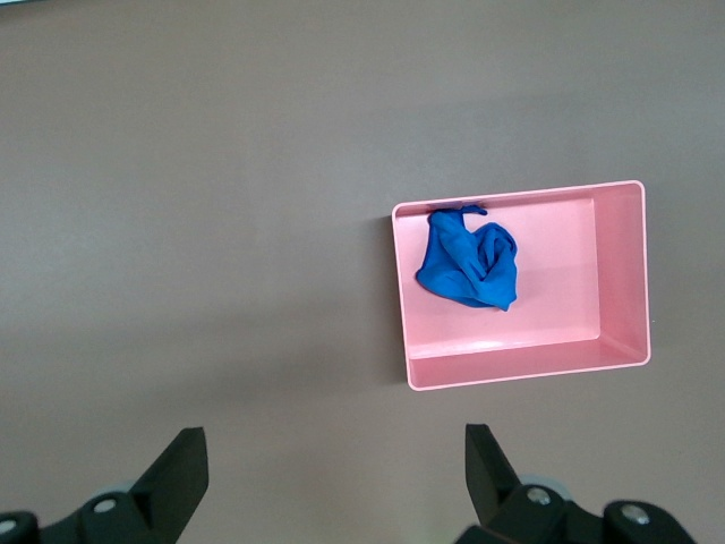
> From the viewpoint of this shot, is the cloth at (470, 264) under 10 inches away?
Nope.
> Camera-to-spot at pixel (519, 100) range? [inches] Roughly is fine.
Roughly 25 inches.
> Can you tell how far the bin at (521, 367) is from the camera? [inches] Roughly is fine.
Roughly 24 inches.
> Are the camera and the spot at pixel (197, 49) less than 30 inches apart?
Yep.
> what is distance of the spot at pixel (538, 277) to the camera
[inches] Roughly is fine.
Roughly 26 inches.
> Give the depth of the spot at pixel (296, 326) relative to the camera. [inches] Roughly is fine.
Roughly 26 inches.
